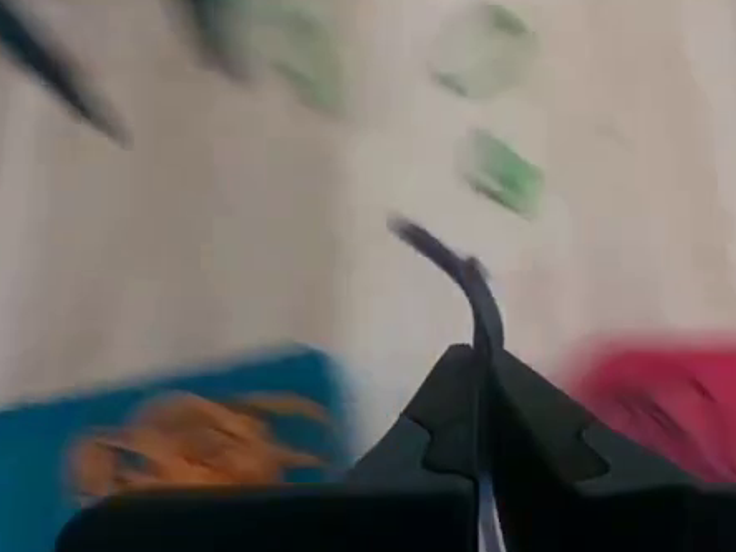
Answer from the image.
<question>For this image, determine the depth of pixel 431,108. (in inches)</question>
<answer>14.0 in</answer>
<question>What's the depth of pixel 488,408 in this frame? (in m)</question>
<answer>0.087 m</answer>
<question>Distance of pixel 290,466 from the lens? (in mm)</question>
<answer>288 mm</answer>
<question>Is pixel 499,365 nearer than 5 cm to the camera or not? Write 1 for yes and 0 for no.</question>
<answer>0</answer>
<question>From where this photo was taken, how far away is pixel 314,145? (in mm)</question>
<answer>356 mm</answer>
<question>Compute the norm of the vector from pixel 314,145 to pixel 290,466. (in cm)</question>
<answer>19.7 cm</answer>
